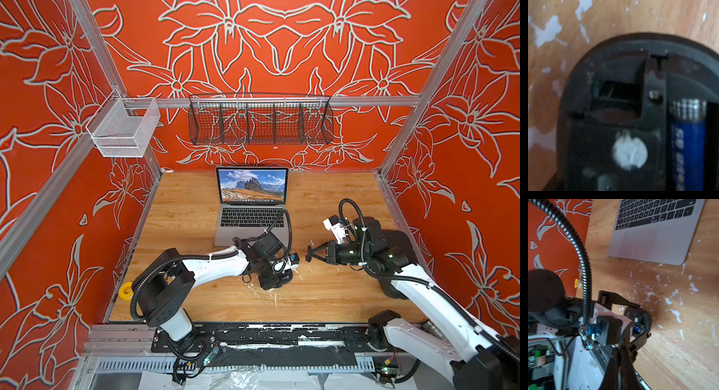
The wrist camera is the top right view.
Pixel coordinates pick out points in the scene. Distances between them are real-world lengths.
* **the spot at pixel 587,47–the spot at pixel 640,1 distance:** 0.04 meters
* **distance between the spot at pixel 618,6 and the spot at pixel 534,173:** 0.09 meters
* **the spot at pixel 640,1 distance from viewpoint:** 0.12 meters
* **the spot at pixel 576,2 to the spot at pixel 611,24 straight line:** 0.02 meters
* **the spot at pixel 611,24 depth from viewpoint:** 0.12 meters
* **depth at the spot at pixel 618,6:** 0.12 meters
